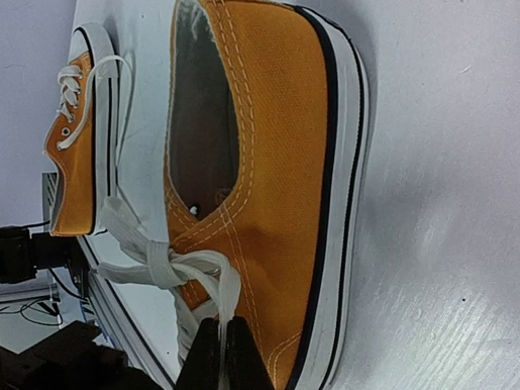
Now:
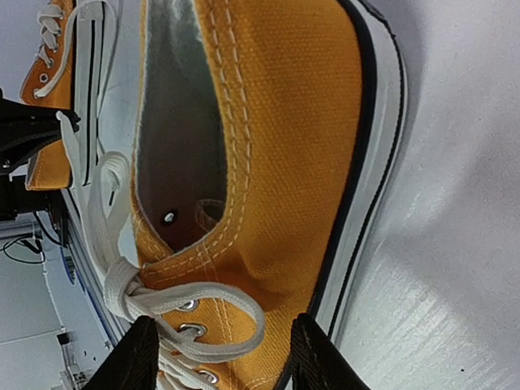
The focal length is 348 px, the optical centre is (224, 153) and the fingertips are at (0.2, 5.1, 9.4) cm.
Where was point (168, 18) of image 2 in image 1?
[188, 38]
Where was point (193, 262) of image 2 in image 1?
[217, 224]
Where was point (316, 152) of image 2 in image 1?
[299, 112]
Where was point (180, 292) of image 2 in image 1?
[207, 252]
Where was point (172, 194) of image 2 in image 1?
[196, 184]
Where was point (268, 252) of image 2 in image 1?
[275, 200]
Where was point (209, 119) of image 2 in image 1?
[221, 115]
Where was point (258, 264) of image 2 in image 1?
[269, 213]
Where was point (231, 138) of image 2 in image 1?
[239, 106]
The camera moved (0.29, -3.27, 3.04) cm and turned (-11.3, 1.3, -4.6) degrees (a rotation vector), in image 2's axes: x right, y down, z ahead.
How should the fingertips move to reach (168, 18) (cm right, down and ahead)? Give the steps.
Same point in image 1: (188, 38)
Lens distortion: small
Corrected for the turn = (188, 38) rotated by (11.3, -1.3, 4.6) degrees = (189, -48)
Parallax in y = -48 − 18 = -66 px
Pixels from centre = -48 − 153 = -201 px
Depth = (focal length × move down − pixels from centre × move ahead) ÷ parallax = (348 × (-3.27) − (-201) × 3.04) ÷ (-66) = (-1137.96 − (-611.04)) ÷ (-66) = -526.92 ÷ (-66) = 8.0 cm
Right of the camera ≈ -1.4 cm
Down from the camera ≈ -3.3 cm
Offset = (right, down, depth) − fingertips = (-1.4, -3.3, 8.0) − (0.2, 5.1, 9.4) = (-1.6, -8.4, -1.4) cm
Between the fingers? no
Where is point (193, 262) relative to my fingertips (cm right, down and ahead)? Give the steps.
Same point in image 1: (217, 224)
Lens distortion: small
Corrected for the turn = (217, 224) rotated by (11.3, -1.3, 4.6) degrees = (206, 153)
Parallax in y = 153 − 262 = -109 px
Pixels from centre = 153 − 153 = 0 px
Depth = (focal length × move down − pixels from centre × move ahead) ÷ parallax = (348 × (-3.27) − 0 × 3.04) ÷ (-109) = (-1137.96 − 0) ÷ (-109) = -1137.96 ÷ (-109) = 10.4 cm
Right of the camera = (x − centre x) × depth ÷ focal length = (193 − 224) × 10.4 ÷ 348 = -0.9 cm
Down from the camera = (y − centre y) × depth ÷ focal length = (262 − 153) × 10.4 ÷ 348 = 3.3 cm
Offset = (right, down, depth) − fingertips = (-0.9, 3.3, 10.4) − (0.2, 5.1, 9.4) = (-1.1, -1.8, 1.0) cm
Between the fingers? no
